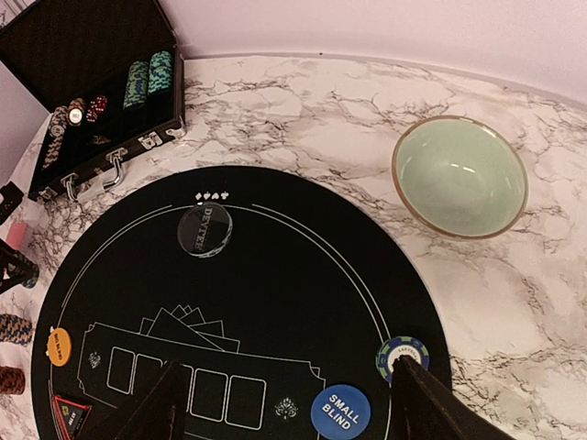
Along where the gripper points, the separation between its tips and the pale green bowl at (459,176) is 19 cm.
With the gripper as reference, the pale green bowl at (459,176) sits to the right.
